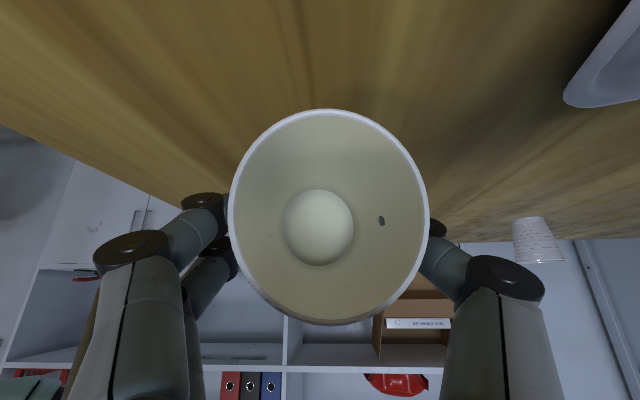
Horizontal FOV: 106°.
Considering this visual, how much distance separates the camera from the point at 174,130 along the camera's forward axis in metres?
0.18

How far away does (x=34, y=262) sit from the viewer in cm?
119.5

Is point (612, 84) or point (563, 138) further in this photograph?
point (563, 138)

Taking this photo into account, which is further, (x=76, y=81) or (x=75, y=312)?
(x=75, y=312)

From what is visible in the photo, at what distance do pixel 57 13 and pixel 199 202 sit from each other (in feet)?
0.33

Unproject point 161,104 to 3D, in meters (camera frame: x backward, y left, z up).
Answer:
(-0.153, 0.101, 0.061)

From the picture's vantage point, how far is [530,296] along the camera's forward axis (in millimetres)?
68

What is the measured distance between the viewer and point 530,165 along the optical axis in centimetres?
23.9

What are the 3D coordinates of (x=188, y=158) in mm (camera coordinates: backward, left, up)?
(-217, 118, 37)

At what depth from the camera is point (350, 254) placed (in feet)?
0.50

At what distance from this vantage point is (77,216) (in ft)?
4.12

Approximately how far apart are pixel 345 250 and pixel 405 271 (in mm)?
79

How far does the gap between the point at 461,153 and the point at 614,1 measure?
0.12m

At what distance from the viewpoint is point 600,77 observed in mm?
125

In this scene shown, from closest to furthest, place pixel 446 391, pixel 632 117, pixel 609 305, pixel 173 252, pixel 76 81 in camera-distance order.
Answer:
pixel 446 391, pixel 173 252, pixel 76 81, pixel 632 117, pixel 609 305

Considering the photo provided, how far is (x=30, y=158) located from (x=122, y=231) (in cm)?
85.0

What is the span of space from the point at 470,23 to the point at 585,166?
24.4cm

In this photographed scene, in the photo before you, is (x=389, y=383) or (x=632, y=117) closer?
(x=632, y=117)

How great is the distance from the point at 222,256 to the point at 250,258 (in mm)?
23

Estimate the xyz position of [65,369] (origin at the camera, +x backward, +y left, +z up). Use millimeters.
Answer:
(-1037, 1091, -727)

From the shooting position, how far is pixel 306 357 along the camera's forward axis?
1053 mm

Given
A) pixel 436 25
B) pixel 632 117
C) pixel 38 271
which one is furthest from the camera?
pixel 38 271

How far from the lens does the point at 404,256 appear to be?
0.308 feet
